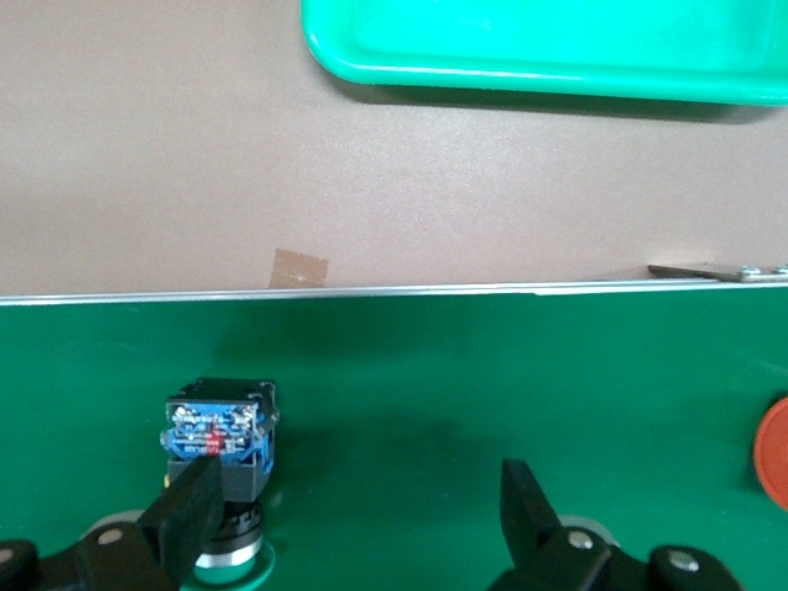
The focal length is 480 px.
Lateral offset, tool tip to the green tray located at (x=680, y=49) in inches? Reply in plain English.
Probably 6.1 inches right.
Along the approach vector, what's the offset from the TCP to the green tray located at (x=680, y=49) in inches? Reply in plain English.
Roughly 3.8 inches ahead of the tips.
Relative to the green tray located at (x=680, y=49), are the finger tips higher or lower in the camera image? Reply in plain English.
The finger tips are lower in the camera image.
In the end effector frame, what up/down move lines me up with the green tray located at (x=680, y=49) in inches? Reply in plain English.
Should be 6.9 inches up.
